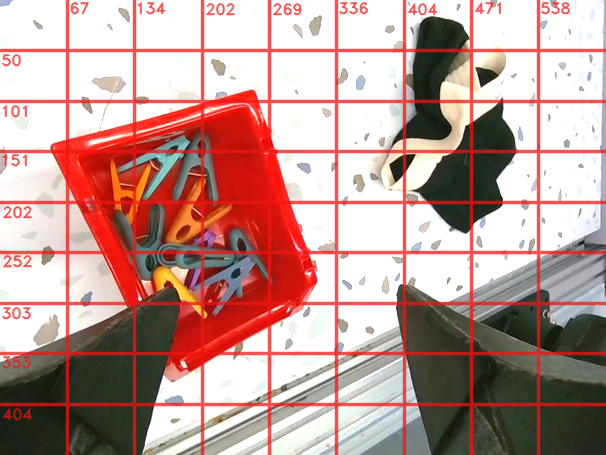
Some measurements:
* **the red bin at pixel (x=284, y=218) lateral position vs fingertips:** 0.3 in to the left.
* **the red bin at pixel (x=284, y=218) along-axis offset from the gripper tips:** 3.7 in.
